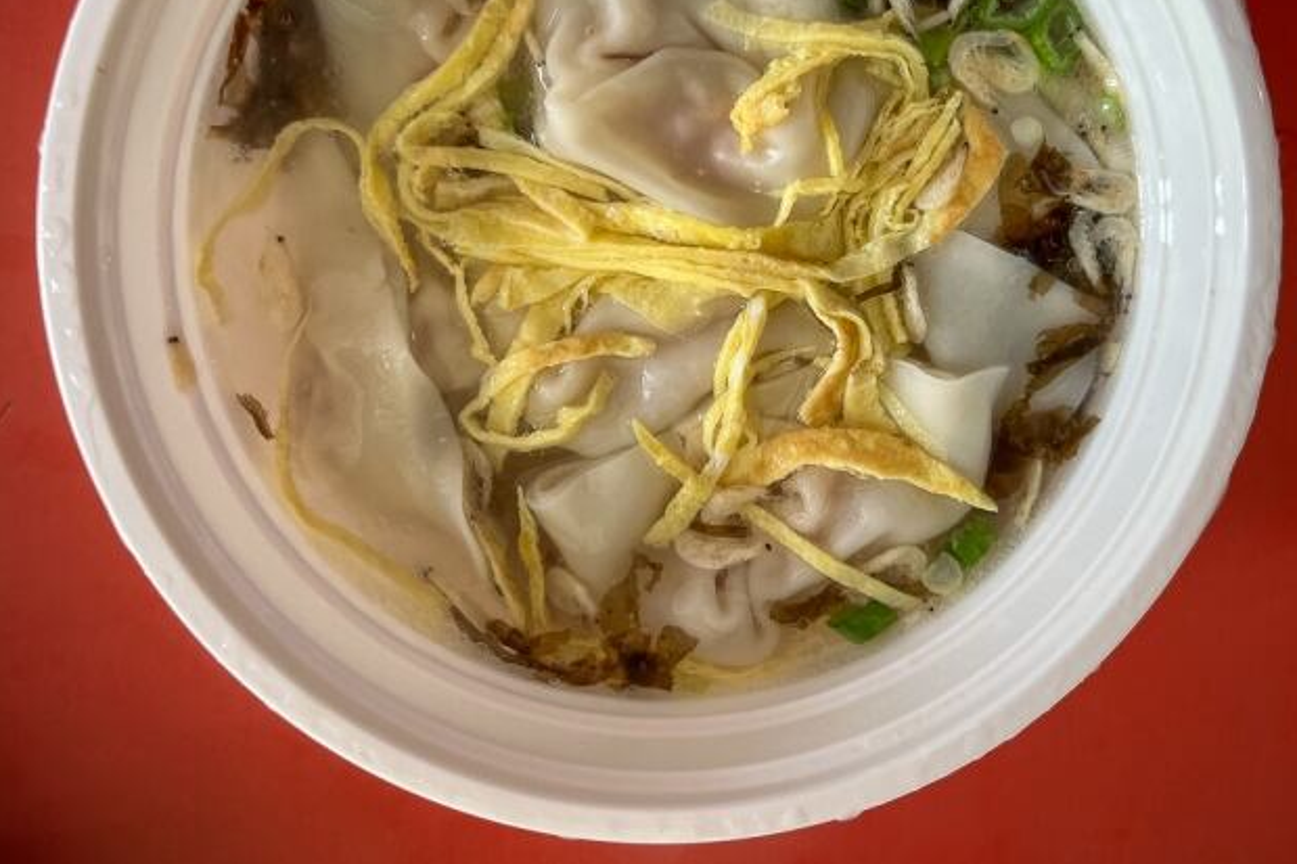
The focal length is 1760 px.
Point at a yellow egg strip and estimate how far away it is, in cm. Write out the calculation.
Location: (779, 530)
Edges: (630, 425), (904, 609)
Span in pixels = √((904 - 630)² + (609 - 425)²) = 330 px
Actual span ≈ 4.1 cm
Distance = focal length × actual span / span in pixels = 1760 × 4.1 / 330 = 21.9 cm
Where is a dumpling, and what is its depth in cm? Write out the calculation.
Location: (371, 394)
Edges: (304, 147), (467, 611)
Span in pixels = √((467 - 304)² + (611 - 147)²) = 492 px
Actual span ≈ 6.1 cm
Distance = focal length × actual span / span in pixels = 1760 × 6.1 / 492 = 21.8 cm
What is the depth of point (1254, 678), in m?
0.251
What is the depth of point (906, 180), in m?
0.215
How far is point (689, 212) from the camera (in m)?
0.218
